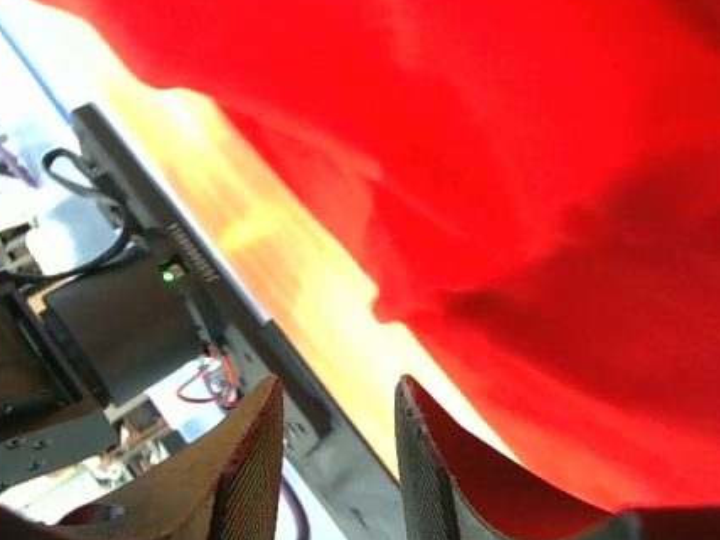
Of the spot at pixel (597, 490) and the spot at pixel (263, 424), the one in front from the camera's view is the spot at pixel (263, 424).
The distance from the spot at pixel (597, 490) to the spot at pixel (584, 272) is 6.2cm.
The distance between the camera and the spot at pixel (214, 316) comes out to 30.0cm.
Of the spot at pixel (628, 91) and the spot at pixel (707, 493), the more remote from the camera is the spot at pixel (707, 493).
The segment joining the spot at pixel (591, 432) and the spot at pixel (214, 316) has a length of 20.1cm.
The distance of the spot at pixel (263, 424) from the spot at pixel (707, 493) is about 8.2cm.
From where the picture was taken, the spot at pixel (591, 432) is about 13.5cm away.
The camera sees the spot at pixel (584, 272) at a depth of 11.2cm.
